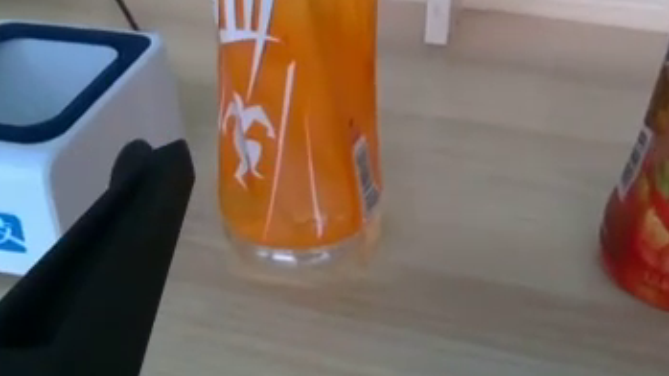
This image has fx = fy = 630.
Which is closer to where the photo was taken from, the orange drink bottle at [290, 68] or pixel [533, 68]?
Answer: The orange drink bottle at [290, 68]
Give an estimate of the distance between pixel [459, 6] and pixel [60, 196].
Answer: 39.4cm
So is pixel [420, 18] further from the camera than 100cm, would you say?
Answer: No
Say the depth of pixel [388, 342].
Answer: 24.7cm
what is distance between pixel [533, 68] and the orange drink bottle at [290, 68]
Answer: 28.7cm
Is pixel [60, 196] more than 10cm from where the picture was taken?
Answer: Yes
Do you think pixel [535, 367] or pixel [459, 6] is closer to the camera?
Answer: Pixel [535, 367]
